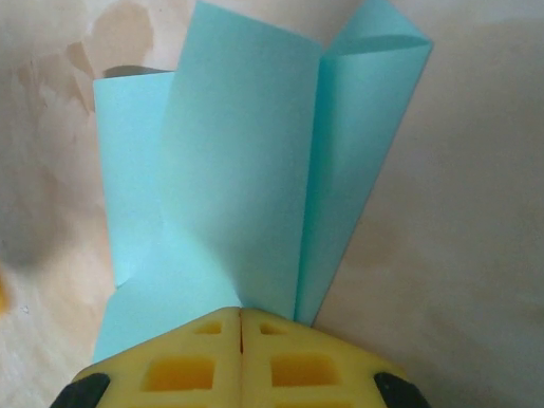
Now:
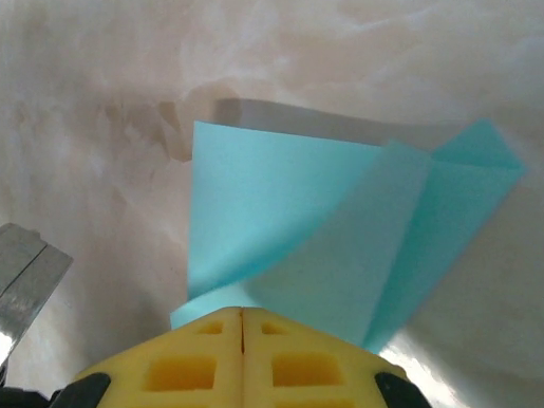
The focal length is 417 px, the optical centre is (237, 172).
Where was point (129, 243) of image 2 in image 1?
[68, 227]
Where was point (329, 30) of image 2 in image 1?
out of view
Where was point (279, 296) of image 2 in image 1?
[234, 258]
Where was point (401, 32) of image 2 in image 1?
out of view
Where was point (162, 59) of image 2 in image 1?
out of view
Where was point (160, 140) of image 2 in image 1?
[75, 93]
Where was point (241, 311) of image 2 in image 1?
on the gripper
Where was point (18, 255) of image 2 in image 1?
moved
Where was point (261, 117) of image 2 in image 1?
[176, 29]
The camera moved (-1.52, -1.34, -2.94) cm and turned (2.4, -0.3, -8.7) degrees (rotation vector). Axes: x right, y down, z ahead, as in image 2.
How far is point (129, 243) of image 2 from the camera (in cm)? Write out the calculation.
Match in image 1: (68, 227)
Lens distortion: small
With the camera's turn undone = (68, 227) rotated by (-2.4, 0.3, 8.7) degrees = (62, 218)
Parallax in x = 62 - 129 = -67 px
Pixels from centre = 62 - 237 = -175 px
Depth = (focal length * move right - pixels from centre * move ahead) / parallax = (417 * (-1.52) - (-175) * (-2.94)) / (-67) = (-633.84 - 514.5) / (-67) = -1148.34 / (-67) = 17.1 cm
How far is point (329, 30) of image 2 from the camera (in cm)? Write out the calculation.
Match in image 1: out of view, so can't triangulate
Estimated depth: about 10.7 cm
